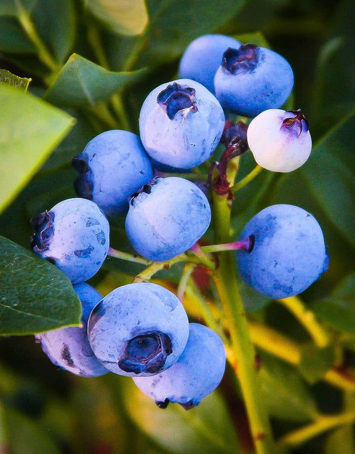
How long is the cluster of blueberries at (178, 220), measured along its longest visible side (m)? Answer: 0.060
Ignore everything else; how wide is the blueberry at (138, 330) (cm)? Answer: 1.5
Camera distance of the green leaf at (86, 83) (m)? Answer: 0.151
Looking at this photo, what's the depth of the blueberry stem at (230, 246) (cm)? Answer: 13.7
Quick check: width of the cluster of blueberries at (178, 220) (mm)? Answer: 43
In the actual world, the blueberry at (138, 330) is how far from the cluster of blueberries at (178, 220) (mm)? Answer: 19
